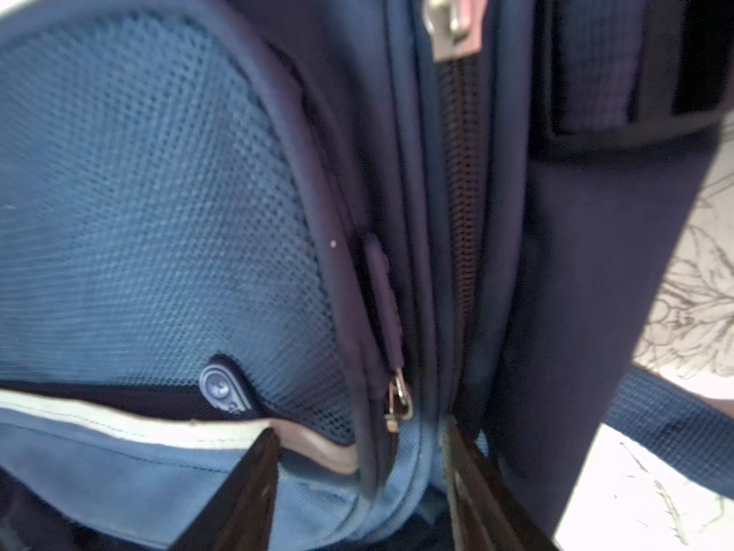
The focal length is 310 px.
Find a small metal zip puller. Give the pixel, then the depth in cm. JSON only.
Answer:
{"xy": [398, 401], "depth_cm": 9.3}

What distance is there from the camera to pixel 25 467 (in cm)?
14.2

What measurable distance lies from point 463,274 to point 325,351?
0.043 m

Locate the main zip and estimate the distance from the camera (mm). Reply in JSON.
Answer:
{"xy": [462, 215], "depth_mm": 81}

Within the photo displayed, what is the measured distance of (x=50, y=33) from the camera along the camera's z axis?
0.194 feet

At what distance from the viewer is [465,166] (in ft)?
0.249

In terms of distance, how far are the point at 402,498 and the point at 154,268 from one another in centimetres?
10.6

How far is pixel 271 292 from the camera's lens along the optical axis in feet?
0.260

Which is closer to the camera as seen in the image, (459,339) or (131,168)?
(131,168)

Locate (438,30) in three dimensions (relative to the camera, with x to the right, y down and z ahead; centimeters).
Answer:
(1.5, -4.7, 6.3)

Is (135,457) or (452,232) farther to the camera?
(135,457)

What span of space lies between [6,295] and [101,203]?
0.059 m

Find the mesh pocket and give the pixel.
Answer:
[119,191]

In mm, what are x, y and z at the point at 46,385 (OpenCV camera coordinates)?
(-123, 40, 117)

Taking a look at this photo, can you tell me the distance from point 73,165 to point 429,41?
0.278ft

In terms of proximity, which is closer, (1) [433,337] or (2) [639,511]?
(1) [433,337]

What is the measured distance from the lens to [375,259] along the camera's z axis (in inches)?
3.13

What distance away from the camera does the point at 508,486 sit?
0.366 ft

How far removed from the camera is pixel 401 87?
0.068 metres

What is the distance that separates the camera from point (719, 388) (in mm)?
103
